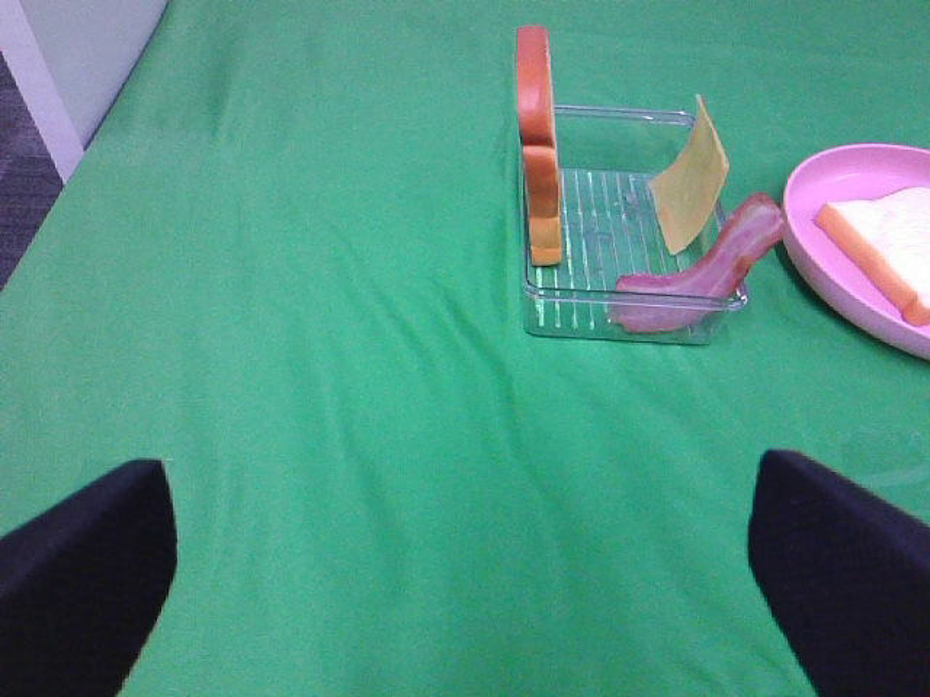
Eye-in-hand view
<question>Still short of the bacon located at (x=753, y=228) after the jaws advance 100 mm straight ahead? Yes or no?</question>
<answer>yes</answer>
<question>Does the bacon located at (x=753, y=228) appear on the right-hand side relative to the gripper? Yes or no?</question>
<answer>yes</answer>
